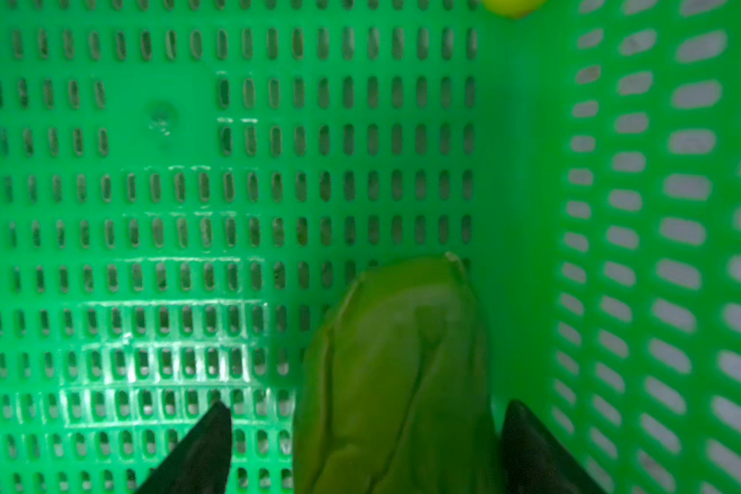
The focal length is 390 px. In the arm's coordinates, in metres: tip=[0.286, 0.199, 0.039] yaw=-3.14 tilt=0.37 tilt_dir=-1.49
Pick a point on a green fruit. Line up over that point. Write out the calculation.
Green fruit: pixel (400, 482)
Spot straight below the gripper: (363, 422)
Error right in the picture ≈ 0.008 m
Error up in the picture ≈ 0.002 m
Picture right, in the arm's axes = (cos(yaw), sin(yaw)) = (cos(-3.14), sin(-3.14)) = (-1.000, -0.002)
Picture up, in the arm's axes = (-sin(yaw), cos(yaw)) = (0.002, -1.000)
Move = error right × picture right + error up × picture up = 0.008 × (-1.000, -0.002) + 0.002 × (0.002, -1.000) = (-0.008, -0.002) m
Goal = tip + move = (0.286, 0.199) + (-0.008, -0.002) = (0.278, 0.197) m
Length of the move = √((-0.008)² + (-0.002)²) = 0.008 m
Lined up before moving (within 0.02 m)? 0.008 < 0.02, so yes
